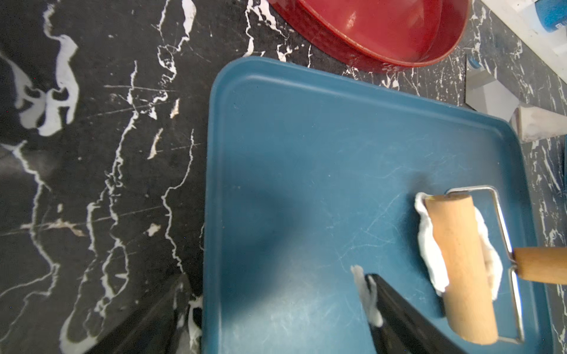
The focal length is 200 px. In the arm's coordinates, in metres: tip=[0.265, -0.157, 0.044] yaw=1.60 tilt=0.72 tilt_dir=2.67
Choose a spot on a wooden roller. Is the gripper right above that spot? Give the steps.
Wooden roller: at (457, 260)
Going straight down, the gripper lands at: (258, 266)
Error right in the picture ≈ 0.160 m
Error up in the picture ≈ -0.008 m (measured parallel to the ground, though from here the point appears above the landing spot)
Picture right, in the arm's axes = (cos(yaw), sin(yaw)) = (cos(1.60), sin(1.60)) = (-0.029, 1.000)
Picture up, in the arm's axes = (-sin(yaw), cos(yaw)) = (-1.000, -0.029)
Move = error right × picture right + error up × picture up = 0.160 × (-0.029, 1.000) + (-0.008) × (-1.000, -0.029) = (0.003, 0.160) m
New position = tip + move = (0.265, -0.157) + (0.003, 0.160) = (0.268, 0.003) m
Length of the move = √(0.003² + 0.160²) = 0.160 m
Lined up (within 0.02 m)? 0.160 ≥ 0.02, so no
